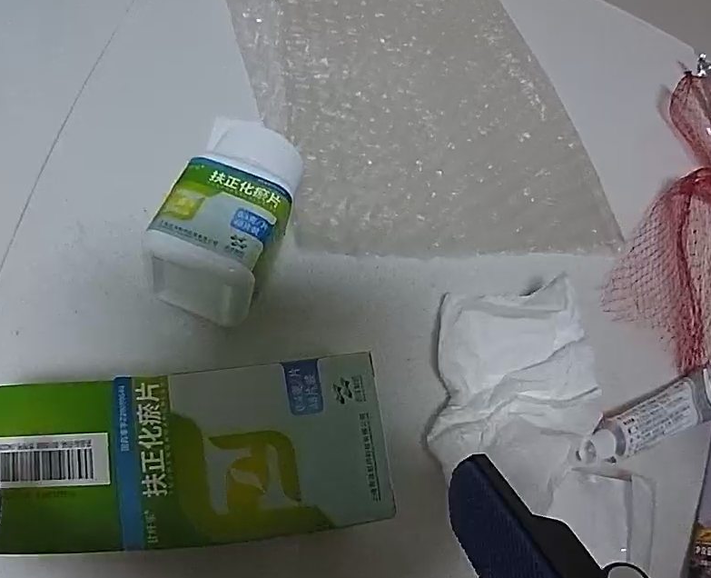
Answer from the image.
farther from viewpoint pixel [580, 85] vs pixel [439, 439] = pixel [580, 85]
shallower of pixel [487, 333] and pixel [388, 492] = pixel [388, 492]
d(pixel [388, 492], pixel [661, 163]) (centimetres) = 30.3
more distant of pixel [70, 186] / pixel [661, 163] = pixel [661, 163]
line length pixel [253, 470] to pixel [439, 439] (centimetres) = 8.4
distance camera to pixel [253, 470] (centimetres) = 13.9
